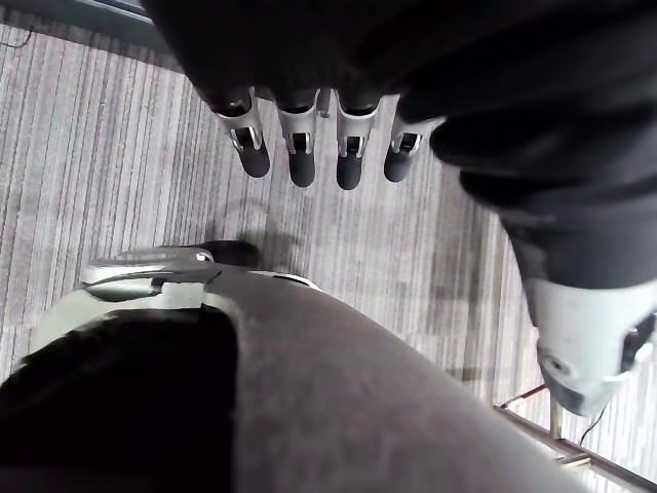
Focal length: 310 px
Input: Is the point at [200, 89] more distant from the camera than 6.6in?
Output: No.
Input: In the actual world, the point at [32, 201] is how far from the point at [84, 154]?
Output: 4.2in.
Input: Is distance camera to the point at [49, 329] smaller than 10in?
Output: Yes.
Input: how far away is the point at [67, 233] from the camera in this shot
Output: 20.1in.
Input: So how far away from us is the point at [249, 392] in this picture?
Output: 2.9in.
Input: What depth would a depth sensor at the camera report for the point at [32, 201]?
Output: 19.4in.
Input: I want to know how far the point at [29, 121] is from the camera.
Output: 19.2in.
